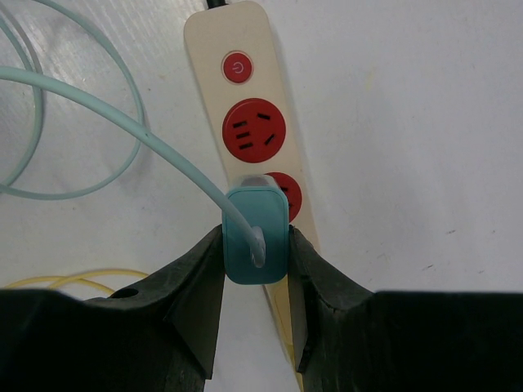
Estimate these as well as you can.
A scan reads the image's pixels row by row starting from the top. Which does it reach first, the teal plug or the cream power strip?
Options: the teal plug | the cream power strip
the cream power strip
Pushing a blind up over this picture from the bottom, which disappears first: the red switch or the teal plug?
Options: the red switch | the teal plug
the teal plug
